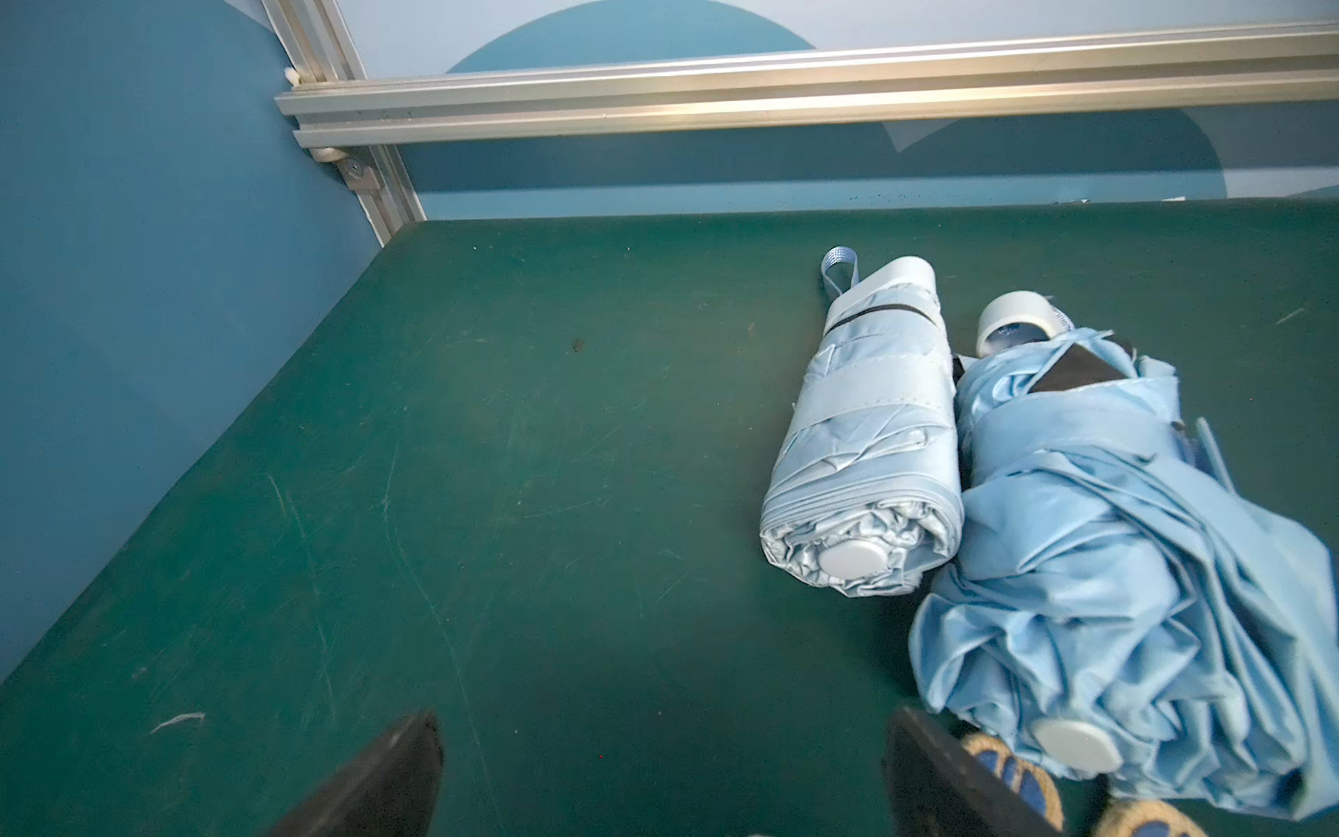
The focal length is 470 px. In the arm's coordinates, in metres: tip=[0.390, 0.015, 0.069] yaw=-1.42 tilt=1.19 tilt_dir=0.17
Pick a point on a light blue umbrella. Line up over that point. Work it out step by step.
Light blue umbrella: pixel (1123, 632)
Going straight down, the gripper lands at: (675, 779)
Gap right in the image ~ 0.104 m
Gap up in the image ~ 0.017 m
Image right, in the arm's axes = (cos(yaw), sin(yaw)) = (cos(-1.42), sin(-1.42)) = (0.150, -0.989)
Image up, in the arm's axes = (-sin(yaw), cos(yaw)) = (0.989, 0.150)
Move = gap right * image right + gap up * image up = 0.104 * (0.150, -0.989) + 0.017 * (0.989, 0.150) = (0.032, -0.100) m
New position = tip + move = (0.390, 0.015) + (0.032, -0.100) = (0.422, -0.085) m
Length of the move = sqrt(0.032**2 + (-0.100)**2) = 0.105 m
Lined up before the move (within 0.02 m)? 0.105 >= 0.02, so no
